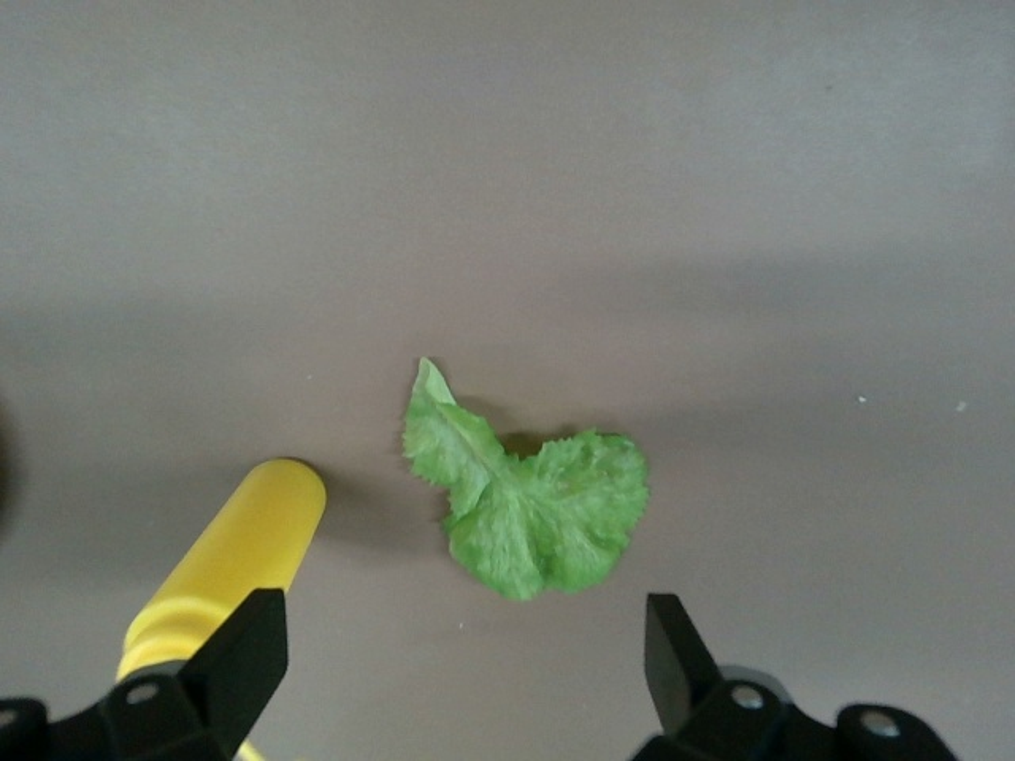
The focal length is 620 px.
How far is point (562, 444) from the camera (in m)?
0.343
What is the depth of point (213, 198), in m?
0.308
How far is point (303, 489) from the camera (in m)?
0.332
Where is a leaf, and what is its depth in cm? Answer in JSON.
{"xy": [541, 522], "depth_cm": 35.7}
